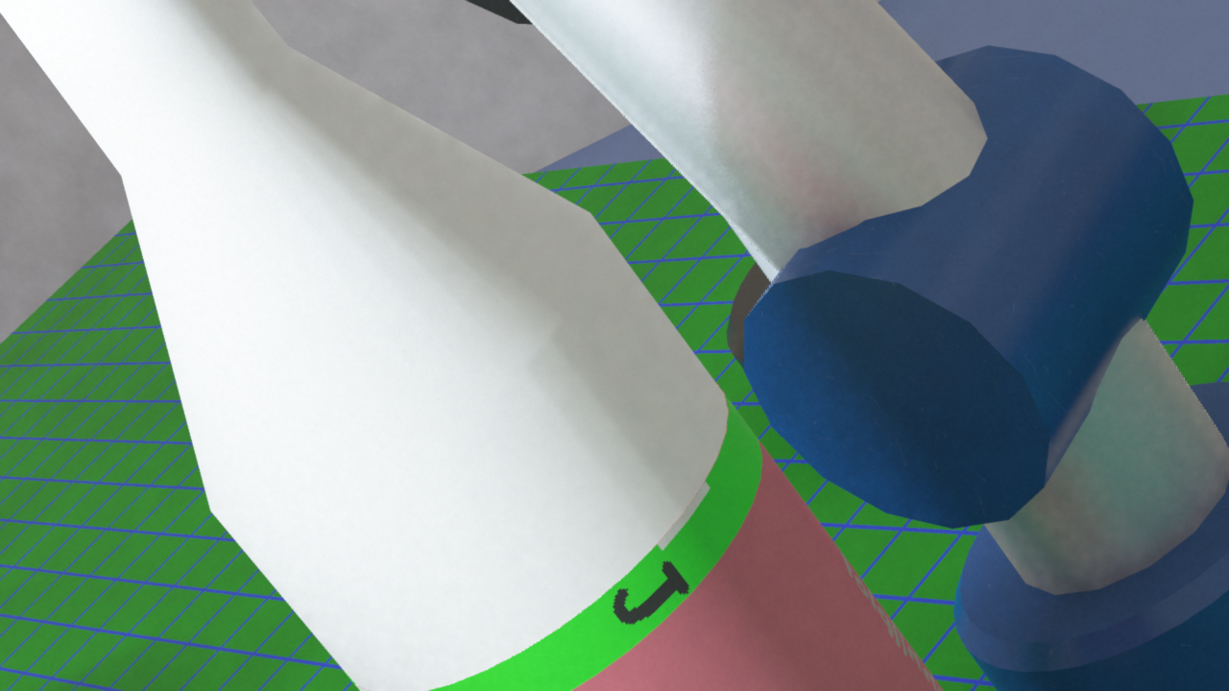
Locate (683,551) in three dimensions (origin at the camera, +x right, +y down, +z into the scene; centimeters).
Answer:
(1.0, 3.1, 46.8)

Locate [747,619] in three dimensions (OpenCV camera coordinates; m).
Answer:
(0.021, 0.042, 0.474)

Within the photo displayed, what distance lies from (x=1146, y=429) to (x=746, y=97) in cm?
10.4

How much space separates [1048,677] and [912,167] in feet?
0.35

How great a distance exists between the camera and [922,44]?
115.38 inches

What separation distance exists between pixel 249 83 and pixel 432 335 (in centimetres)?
4.6

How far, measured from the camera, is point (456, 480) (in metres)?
0.45

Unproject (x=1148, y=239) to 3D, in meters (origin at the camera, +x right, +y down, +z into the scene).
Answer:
(0.104, -0.021, 0.595)

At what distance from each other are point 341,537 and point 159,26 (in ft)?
0.26

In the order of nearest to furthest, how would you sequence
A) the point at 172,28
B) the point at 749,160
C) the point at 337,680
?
the point at 172,28 → the point at 749,160 → the point at 337,680

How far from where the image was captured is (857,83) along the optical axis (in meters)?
0.57

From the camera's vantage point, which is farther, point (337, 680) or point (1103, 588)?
point (337, 680)

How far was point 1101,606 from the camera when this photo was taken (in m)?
0.60

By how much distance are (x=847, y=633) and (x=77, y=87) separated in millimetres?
148

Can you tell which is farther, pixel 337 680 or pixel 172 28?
pixel 337 680

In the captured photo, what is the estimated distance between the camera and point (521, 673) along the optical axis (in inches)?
18.31

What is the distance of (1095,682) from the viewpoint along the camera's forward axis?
0.60 m

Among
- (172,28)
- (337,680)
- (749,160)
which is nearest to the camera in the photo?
(172,28)

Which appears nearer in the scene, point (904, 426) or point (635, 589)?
point (635, 589)

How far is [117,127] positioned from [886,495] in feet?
0.68

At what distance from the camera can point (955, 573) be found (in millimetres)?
719

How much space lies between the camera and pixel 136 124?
1.479 feet

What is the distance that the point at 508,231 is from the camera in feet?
1.51
